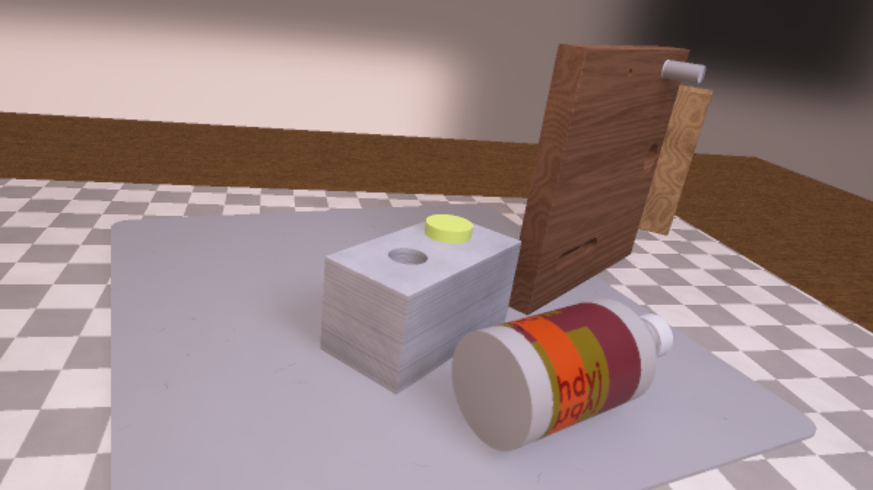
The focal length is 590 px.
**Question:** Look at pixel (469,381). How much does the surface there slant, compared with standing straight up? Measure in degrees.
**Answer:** 0 deg

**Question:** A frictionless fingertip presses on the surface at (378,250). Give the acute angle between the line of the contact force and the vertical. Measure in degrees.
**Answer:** 0 deg

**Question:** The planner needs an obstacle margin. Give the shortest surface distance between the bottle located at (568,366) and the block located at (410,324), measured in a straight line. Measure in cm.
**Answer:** 2.7 cm

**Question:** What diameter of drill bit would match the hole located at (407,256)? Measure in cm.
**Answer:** 2.6 cm

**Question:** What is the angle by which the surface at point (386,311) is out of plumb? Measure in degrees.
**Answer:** 0 deg

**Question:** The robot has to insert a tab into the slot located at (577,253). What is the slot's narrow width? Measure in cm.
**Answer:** 1.6 cm

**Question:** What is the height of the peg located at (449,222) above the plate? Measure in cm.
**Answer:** 0.9 cm

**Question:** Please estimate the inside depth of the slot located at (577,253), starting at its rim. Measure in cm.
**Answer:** 1.3 cm

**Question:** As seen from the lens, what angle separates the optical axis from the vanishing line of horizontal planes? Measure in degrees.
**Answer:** 22 deg

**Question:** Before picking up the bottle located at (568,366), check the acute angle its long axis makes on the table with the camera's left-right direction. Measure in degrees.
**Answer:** 35 deg

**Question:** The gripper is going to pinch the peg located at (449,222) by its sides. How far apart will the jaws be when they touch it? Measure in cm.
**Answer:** 3.5 cm

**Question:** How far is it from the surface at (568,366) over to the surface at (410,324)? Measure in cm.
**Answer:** 9.4 cm

